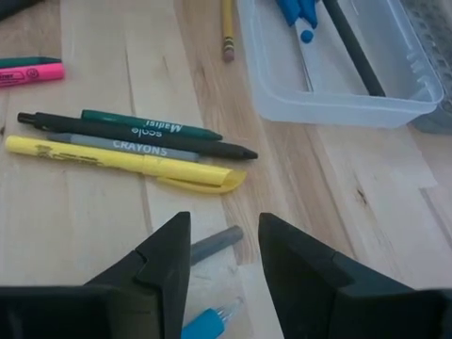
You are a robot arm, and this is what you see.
> Suppose a bug flipped the camera feed horizontally. Would the grey pen at [137, 149] then show up to the right or left of the black pen at [50, 122]?
A: right
B: left
B
> With the camera looking straight north, which compass direction, east or west, leads from the black pen at [50, 122] toward the grey pen at [137, 149]?
A: west
B: east
B
